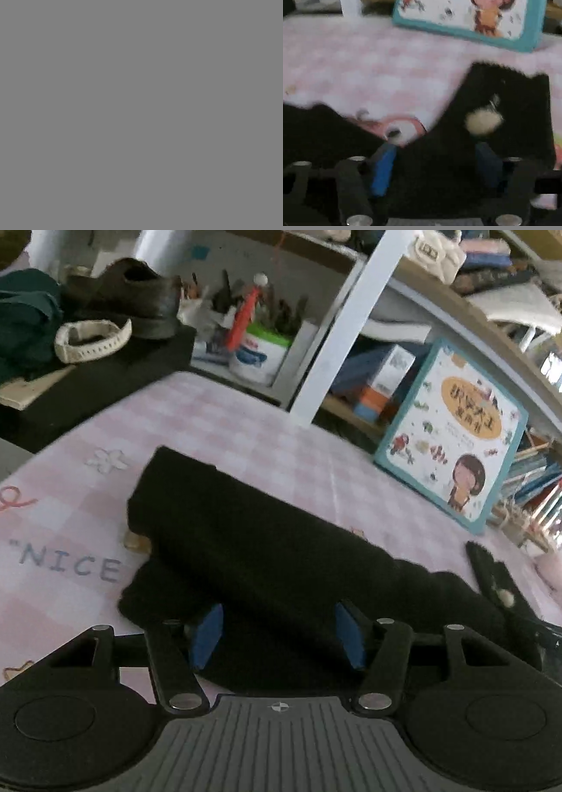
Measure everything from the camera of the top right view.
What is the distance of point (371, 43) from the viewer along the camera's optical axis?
14.54 inches

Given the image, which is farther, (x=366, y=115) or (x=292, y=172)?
(x=366, y=115)

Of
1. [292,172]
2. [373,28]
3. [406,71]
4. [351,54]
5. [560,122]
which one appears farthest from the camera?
[373,28]

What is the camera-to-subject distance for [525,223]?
2.19 inches

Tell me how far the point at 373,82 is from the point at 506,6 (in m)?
0.215

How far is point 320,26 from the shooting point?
454 millimetres

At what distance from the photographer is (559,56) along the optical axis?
31.5 centimetres

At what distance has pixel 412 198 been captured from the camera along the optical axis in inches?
6.34

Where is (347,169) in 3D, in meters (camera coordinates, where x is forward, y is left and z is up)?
(0.087, 0.027, -0.021)

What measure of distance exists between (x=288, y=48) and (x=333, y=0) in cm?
22.9

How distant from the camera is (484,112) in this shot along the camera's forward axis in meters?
0.216

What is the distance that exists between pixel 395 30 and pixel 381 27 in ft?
0.113

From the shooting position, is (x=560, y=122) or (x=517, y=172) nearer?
(x=517, y=172)

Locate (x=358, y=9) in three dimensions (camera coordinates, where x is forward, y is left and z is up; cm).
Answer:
(47.8, 13.3, 20.9)

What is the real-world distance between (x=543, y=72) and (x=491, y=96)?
0.101m

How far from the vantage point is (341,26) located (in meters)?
0.440

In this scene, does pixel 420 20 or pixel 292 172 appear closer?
pixel 292 172

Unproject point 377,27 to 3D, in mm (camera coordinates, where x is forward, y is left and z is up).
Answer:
(419, 78, 147)

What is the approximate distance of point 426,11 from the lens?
14.92 inches

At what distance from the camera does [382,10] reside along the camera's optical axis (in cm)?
50.0

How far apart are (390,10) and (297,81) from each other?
0.276 meters

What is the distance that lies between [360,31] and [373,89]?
178mm

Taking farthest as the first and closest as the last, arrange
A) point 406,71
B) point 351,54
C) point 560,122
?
point 351,54 > point 406,71 > point 560,122
